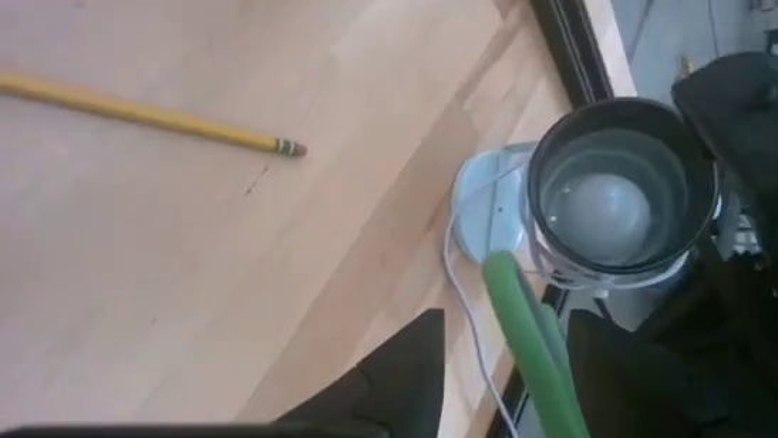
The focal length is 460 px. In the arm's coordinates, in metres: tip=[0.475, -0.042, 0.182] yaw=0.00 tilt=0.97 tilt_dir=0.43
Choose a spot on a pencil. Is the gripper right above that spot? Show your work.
Pencil: pixel (23, 86)
Spot straight below the gripper: (167, 287)
Gap right in the image ≈ -0.053 m
Gap up in the image ≈ 0.082 m
Image right, in the arm's axes = (cos(yaw), sin(yaw)) = (cos(0.00), sin(0.00)) = (1.000, 0.000)
Image up, in the arm's axes = (-sin(yaw), cos(yaw)) = (0.000, 1.000)
Move = gap right × image right + gap up × image up = -0.053 × (1.000, 0.000) + 0.082 × (0.000, 1.000) = (-0.053, 0.082) m
Goal = tip + move = (0.475, -0.042) + (-0.053, 0.082) = (0.422, 0.040) m
Length of the move = √((-0.053)² + 0.082²) = 0.098 m
Lined up (within 0.02 m)? 0.098 ≥ 0.02, so no
